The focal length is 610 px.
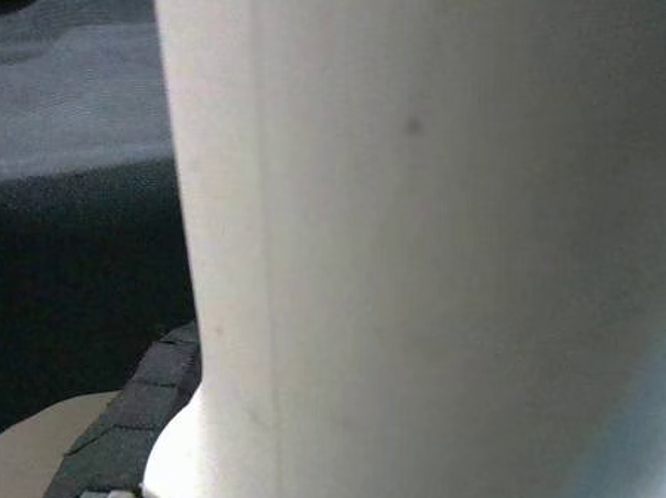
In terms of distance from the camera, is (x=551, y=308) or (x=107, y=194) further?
(x=107, y=194)

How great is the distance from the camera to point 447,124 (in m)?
0.05

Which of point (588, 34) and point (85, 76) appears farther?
point (85, 76)

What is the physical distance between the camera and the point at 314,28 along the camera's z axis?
50mm

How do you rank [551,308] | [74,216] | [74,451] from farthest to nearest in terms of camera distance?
[74,216] → [74,451] → [551,308]

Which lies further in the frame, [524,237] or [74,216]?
[74,216]

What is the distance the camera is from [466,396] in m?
0.04

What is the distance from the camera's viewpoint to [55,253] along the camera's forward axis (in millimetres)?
184

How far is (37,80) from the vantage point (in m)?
0.22

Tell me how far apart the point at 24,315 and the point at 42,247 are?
0.02m

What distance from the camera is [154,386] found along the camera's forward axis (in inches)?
2.97

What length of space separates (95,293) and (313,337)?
0.16 meters

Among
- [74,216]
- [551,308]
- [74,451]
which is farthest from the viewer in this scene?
[74,216]

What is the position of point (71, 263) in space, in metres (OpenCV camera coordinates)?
(-0.080, 0.005, 0.184)

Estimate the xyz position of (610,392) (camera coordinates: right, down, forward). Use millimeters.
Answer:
(21, 11, 45)

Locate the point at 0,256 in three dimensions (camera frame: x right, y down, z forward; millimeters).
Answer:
(-98, 2, 179)

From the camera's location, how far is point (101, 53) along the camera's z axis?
243mm

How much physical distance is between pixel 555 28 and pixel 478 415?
1.21 inches

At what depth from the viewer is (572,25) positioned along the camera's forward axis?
0.05 metres

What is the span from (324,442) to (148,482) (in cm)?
2.4

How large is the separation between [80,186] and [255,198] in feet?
0.54

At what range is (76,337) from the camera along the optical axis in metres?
0.19

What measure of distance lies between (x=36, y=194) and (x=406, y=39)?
0.568 ft
